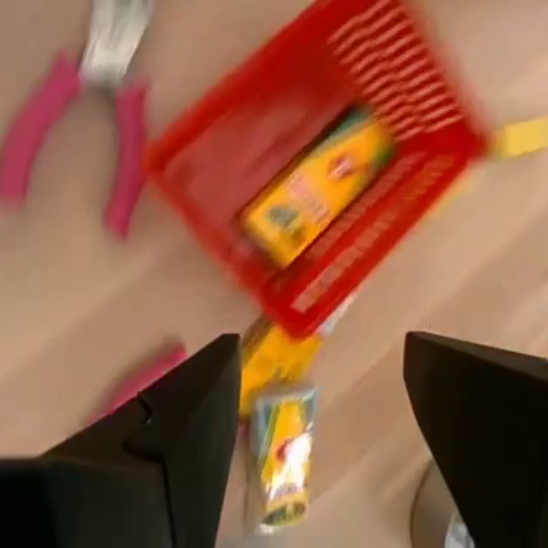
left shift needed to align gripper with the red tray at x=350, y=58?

No

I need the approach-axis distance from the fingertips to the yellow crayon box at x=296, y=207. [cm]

16.4

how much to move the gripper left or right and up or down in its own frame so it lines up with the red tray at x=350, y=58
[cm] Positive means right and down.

[2.6, -6.9]

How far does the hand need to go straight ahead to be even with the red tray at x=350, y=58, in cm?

19.2

